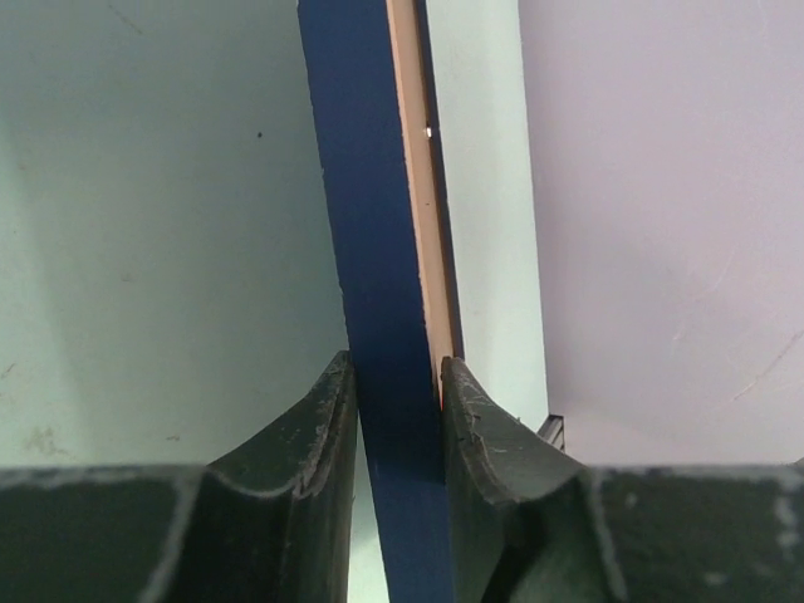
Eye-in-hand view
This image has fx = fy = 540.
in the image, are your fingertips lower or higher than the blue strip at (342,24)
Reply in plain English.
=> In the image, the fingertips appear lower than the blue strip at (342,24).
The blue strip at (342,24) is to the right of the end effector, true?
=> nope
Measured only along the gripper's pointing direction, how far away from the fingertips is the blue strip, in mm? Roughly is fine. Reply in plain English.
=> Around 32 mm forward.
